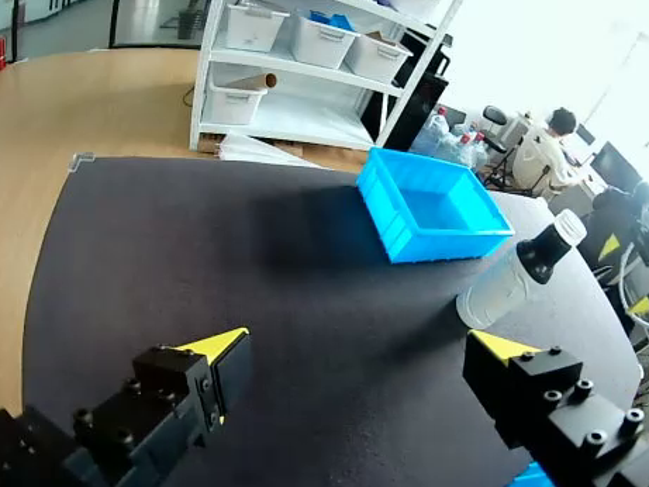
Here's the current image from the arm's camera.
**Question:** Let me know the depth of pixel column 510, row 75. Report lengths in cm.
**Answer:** 186.5

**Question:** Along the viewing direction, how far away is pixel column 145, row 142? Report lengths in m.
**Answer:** 1.388

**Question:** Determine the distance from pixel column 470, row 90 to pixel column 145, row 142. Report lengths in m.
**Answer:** 2.402

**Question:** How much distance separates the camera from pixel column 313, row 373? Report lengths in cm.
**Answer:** 27.0

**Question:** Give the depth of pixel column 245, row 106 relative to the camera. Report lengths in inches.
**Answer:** 53.3

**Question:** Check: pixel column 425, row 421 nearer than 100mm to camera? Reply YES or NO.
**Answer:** NO.

